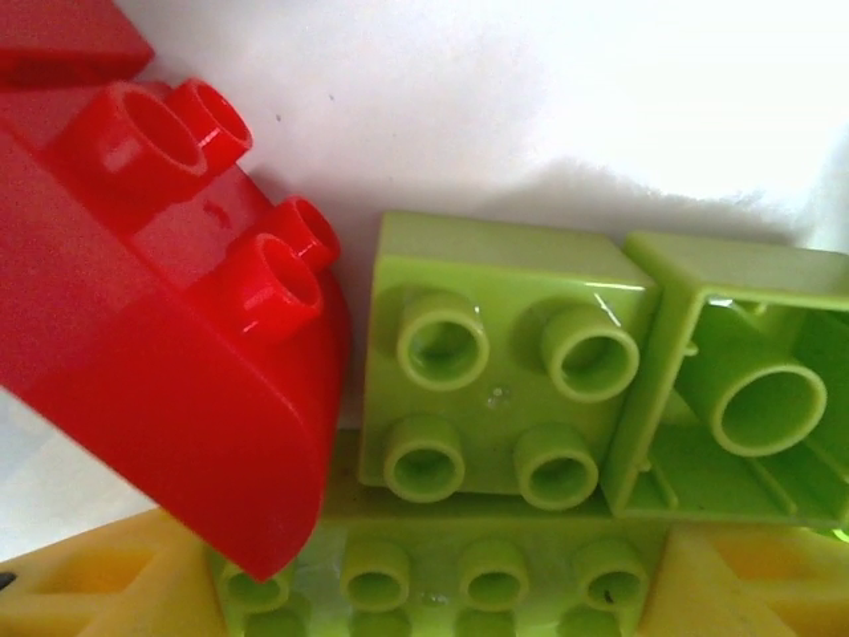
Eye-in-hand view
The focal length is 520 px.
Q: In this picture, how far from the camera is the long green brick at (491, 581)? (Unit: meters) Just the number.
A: 0.073
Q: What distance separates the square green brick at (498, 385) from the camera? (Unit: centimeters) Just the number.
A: 6.1
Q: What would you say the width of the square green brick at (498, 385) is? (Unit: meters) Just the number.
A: 0.029
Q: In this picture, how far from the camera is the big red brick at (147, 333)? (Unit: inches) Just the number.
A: 1.7
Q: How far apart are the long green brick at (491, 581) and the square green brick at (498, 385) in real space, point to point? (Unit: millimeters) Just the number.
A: 32
